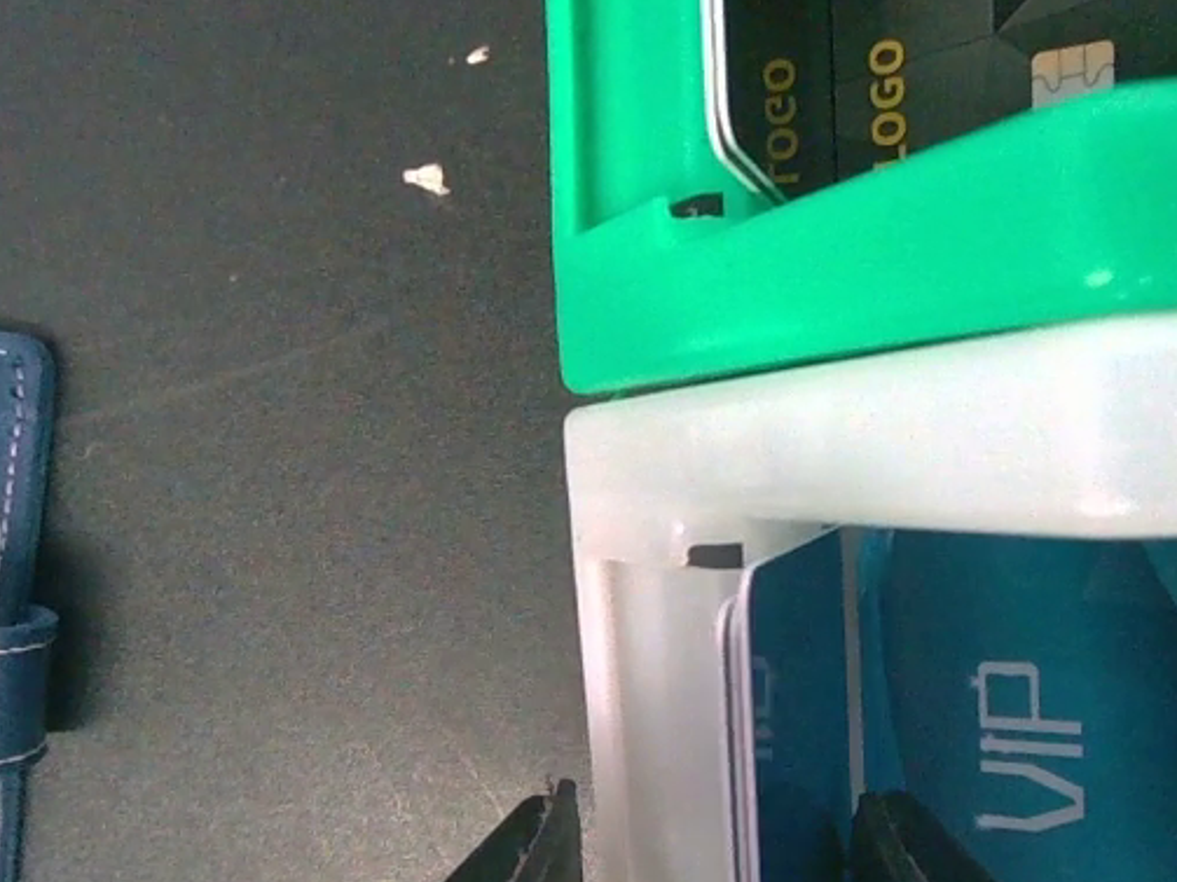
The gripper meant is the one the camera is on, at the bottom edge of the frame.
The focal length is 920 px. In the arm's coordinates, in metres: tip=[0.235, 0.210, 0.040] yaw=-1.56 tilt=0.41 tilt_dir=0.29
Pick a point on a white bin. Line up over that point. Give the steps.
White bin: pixel (654, 731)
Going straight down, the gripper lands at: (716, 840)
Offset right in the picture ≈ -0.005 m
Offset up in the picture ≈ 0.014 m
Picture right, in the arm's axes = (cos(yaw), sin(yaw)) = (cos(-1.56), sin(-1.56)) = (0.011, -1.000)
Picture up, in the arm's axes = (-sin(yaw), cos(yaw)) = (1.000, 0.011)
Move = offset right × picture right + offset up × picture up = -0.005 × (0.011, -1.000) + 0.014 × (1.000, 0.011) = (0.014, 0.005) m
Target = tip + move = (0.235, 0.210) + (0.014, 0.005) = (0.249, 0.215) m
Distance to move = √(0.014² + 0.005²) = 0.015 m
Lined up before the move (within 0.02 m)? 0.015 < 0.02, so yes
